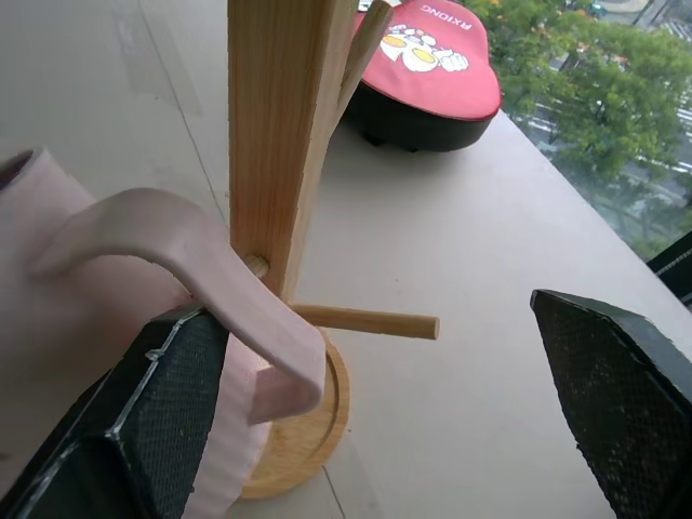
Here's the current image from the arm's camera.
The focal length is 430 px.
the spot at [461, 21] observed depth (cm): 48
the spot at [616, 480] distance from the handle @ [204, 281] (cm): 8
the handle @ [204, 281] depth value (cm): 8
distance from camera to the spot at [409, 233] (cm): 37
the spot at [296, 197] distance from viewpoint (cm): 12
